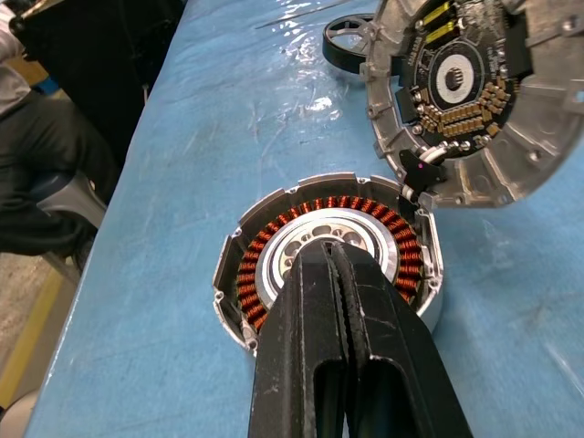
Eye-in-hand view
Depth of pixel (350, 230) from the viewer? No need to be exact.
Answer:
0.15 meters
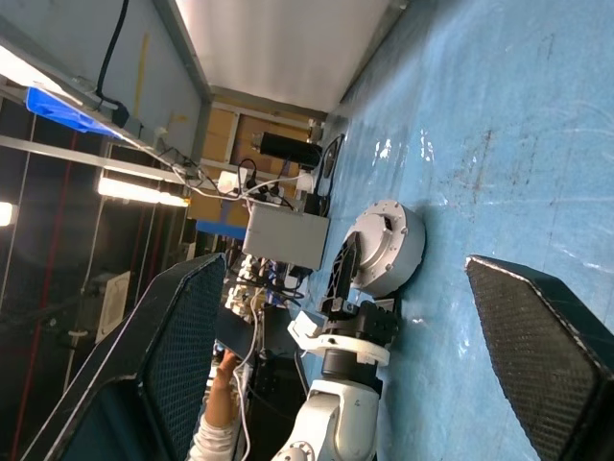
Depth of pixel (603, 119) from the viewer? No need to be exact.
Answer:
0.18 meters
